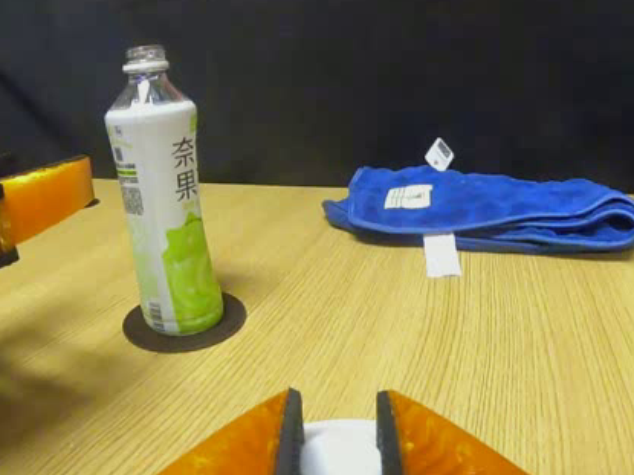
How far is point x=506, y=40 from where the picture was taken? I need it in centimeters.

45.0 centimeters

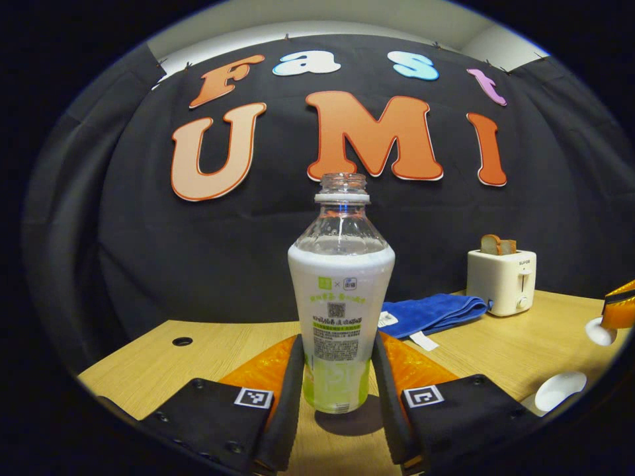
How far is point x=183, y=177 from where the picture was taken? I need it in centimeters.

38.9 centimeters

